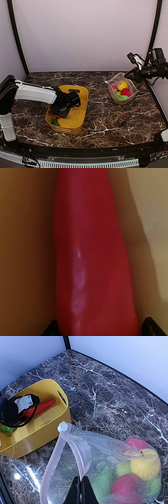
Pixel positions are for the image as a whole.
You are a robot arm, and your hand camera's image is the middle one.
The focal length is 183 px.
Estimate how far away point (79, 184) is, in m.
0.072
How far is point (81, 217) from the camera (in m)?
0.071
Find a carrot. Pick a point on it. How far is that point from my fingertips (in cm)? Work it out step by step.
Where the fingertips would meet: pixel (102, 326), depth ≈ 9.2 cm
Carrot: pixel (92, 261), depth ≈ 6.9 cm
Forward = object depth - fingertip depth = 6.9 - 9.2 = -2.3 cm
Right of the fingertips ≈ -0.5 cm
Down from the fingertips ≈ -4.2 cm
Straight-line distance = √(forward² + right² + down²) = √((-2.3)² + (-0.5)² + (-4.2)²) = 4.8 cm
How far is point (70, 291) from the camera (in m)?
0.069
